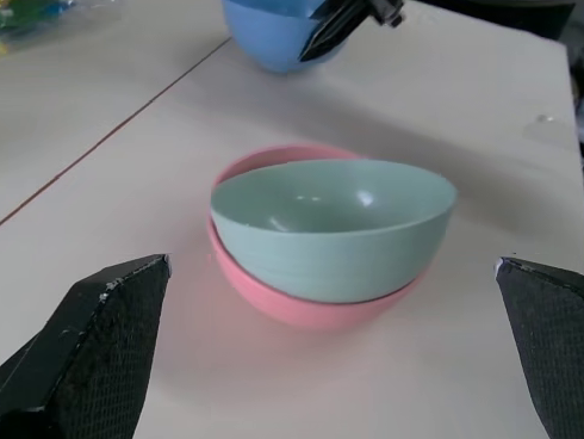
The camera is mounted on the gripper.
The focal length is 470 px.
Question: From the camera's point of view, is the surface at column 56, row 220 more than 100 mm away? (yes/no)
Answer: yes

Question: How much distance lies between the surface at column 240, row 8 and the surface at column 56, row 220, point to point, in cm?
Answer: 24.0

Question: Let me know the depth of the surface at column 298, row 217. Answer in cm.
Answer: 28.1

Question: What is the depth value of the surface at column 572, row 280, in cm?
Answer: 7.6

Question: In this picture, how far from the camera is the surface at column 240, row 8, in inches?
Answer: 16.0

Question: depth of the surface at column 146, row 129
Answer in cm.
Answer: 36.7

